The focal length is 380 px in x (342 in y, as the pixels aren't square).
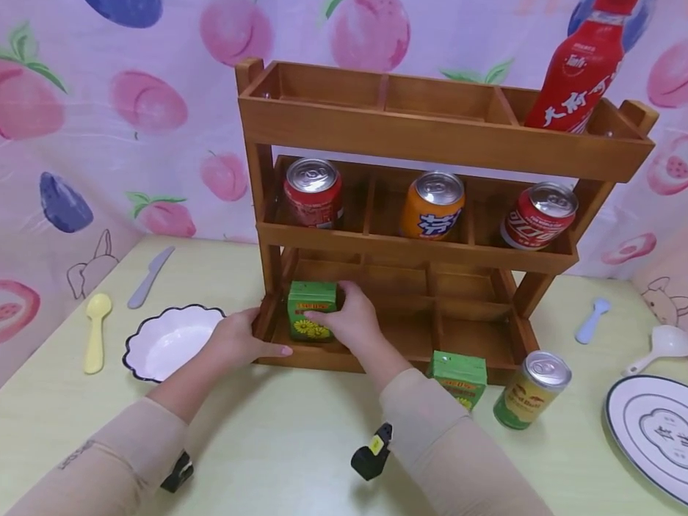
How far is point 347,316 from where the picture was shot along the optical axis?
47.7cm

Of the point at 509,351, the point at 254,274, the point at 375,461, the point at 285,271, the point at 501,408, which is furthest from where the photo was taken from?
the point at 254,274

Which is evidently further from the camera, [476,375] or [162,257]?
[162,257]

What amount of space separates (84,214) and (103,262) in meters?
0.11

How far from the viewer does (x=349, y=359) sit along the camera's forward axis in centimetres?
51.0

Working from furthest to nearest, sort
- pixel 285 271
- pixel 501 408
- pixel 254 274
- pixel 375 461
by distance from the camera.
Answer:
pixel 254 274
pixel 285 271
pixel 501 408
pixel 375 461

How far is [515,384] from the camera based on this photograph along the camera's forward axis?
0.45m

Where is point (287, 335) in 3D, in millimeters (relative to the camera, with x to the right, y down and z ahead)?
(-88, 136, 607)

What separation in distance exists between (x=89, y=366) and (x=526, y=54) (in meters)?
0.76

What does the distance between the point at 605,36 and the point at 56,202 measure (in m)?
0.68

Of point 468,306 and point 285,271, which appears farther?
point 285,271

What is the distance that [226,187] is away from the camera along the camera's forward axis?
0.69 m

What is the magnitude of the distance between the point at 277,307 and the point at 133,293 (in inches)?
9.99

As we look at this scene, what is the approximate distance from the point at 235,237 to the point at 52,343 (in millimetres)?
341

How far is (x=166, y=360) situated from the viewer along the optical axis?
578 mm

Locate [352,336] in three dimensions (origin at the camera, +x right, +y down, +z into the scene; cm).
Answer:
(1.1, 10.6, 46.2)

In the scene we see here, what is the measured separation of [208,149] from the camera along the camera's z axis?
65.2 centimetres

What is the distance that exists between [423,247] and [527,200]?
129mm

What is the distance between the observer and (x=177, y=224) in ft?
2.53

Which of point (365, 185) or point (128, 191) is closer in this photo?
point (365, 185)

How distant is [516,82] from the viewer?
51.5 cm

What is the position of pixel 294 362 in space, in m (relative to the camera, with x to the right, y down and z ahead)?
(-0.068, 0.161, 0.535)

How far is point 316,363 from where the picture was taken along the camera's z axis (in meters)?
0.52
